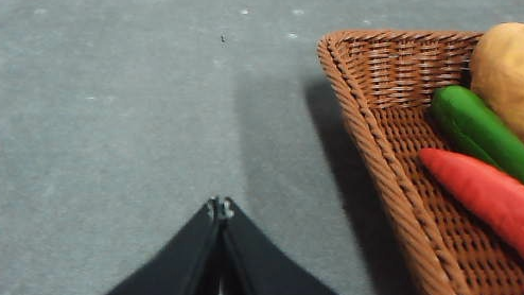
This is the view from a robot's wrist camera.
The left/right gap between the gripper fingers and the carrot at pixel x=517, y=211 measures 6.1 inches to the right.
The left/right gap between the gripper fingers and the wicker basket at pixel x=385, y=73 measures 5.2 inches to the right.
The gripper's remaining advance to be level with the wicker basket is 10.0 inches.
